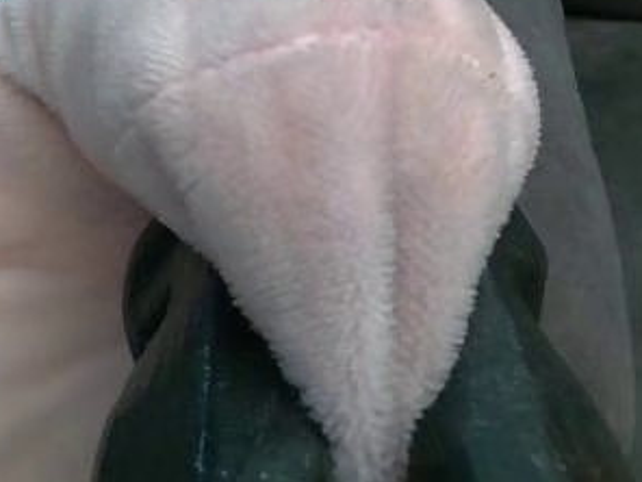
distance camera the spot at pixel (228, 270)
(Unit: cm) 6.1 cm
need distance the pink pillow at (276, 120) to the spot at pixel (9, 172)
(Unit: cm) 5.6 cm
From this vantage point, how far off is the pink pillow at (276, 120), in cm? 5.9 cm
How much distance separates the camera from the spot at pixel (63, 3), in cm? 8.8 cm
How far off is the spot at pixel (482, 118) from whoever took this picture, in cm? 6.4 cm
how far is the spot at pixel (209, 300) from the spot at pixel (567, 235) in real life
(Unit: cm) 38.4 cm
